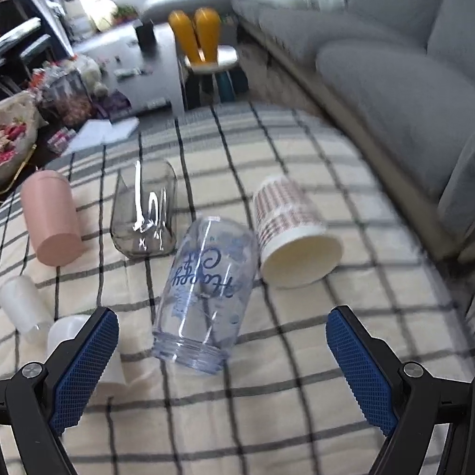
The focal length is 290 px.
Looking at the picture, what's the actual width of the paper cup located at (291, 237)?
2.4 inches

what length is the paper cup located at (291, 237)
4.1 inches

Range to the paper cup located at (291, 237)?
8.5 inches

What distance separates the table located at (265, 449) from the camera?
7.2 inches

